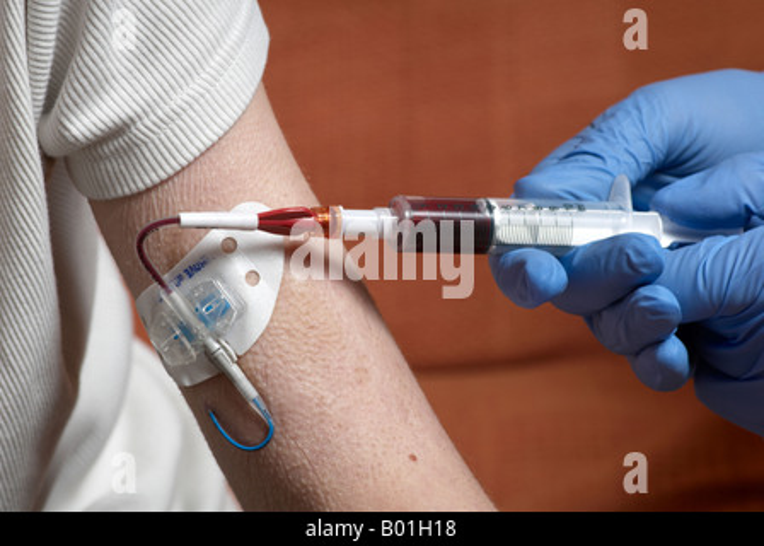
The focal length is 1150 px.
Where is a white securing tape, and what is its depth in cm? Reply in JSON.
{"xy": [217, 294], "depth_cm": 35.3}
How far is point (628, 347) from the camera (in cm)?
39.9
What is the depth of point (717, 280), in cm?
38.4
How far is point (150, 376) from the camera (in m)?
0.490
